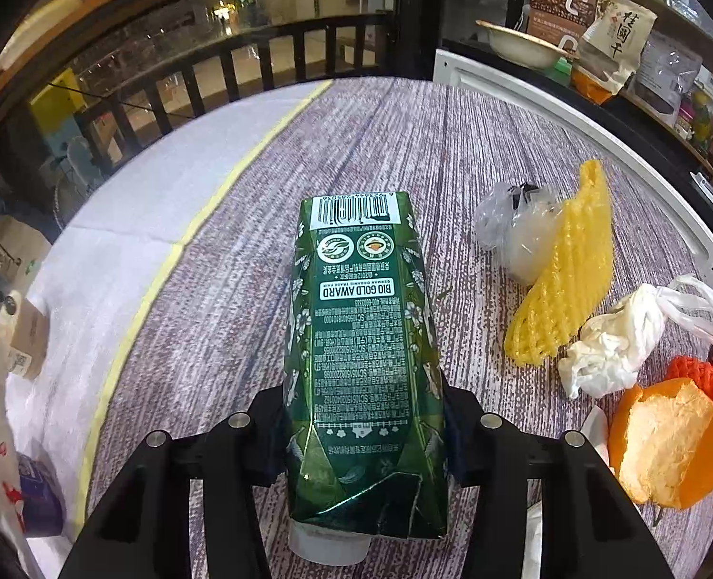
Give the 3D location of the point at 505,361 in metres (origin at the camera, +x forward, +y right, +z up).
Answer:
(0.130, 0.074, -0.036)

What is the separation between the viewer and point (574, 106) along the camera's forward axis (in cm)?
33.6

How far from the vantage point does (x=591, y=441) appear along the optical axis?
0.100 m

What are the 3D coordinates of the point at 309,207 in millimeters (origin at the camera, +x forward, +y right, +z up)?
(107, -18, 31)

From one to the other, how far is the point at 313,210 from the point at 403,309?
0.050 m

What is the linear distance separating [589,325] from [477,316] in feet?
0.213

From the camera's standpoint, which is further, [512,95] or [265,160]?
[512,95]

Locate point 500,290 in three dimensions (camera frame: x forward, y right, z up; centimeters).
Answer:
(15.2, 8.1, 0.0)

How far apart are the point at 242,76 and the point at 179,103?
0.249m

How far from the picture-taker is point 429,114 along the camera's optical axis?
27.2 cm

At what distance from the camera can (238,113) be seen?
0.986 feet

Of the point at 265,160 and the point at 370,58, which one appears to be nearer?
the point at 265,160

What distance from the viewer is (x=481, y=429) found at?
2.69 inches

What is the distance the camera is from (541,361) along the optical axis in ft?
0.347

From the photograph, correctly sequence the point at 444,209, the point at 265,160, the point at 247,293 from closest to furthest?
the point at 247,293, the point at 444,209, the point at 265,160

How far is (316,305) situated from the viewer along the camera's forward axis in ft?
0.284

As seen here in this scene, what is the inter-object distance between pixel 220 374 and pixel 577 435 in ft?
0.493

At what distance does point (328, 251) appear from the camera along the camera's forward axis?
0.095 meters

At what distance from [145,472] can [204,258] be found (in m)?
0.147

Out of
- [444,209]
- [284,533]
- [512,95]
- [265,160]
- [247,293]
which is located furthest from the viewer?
[512,95]

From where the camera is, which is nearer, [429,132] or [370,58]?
[429,132]

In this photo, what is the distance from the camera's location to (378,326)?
82 mm

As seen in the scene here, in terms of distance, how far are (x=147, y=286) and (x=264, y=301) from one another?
93 millimetres
